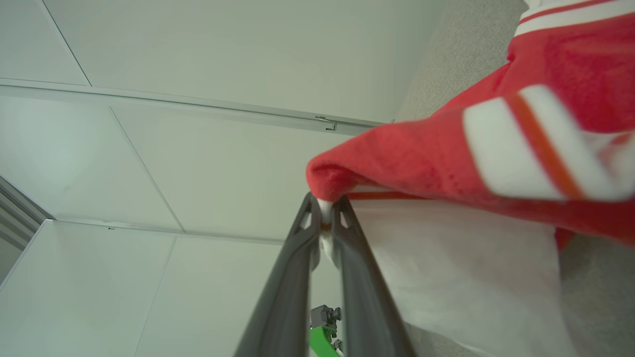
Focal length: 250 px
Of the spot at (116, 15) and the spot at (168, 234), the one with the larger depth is the spot at (168, 234).
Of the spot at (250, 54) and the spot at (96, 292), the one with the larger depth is the spot at (96, 292).
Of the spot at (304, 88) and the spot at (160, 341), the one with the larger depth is the spot at (160, 341).
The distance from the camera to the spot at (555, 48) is 14.0 centimeters.
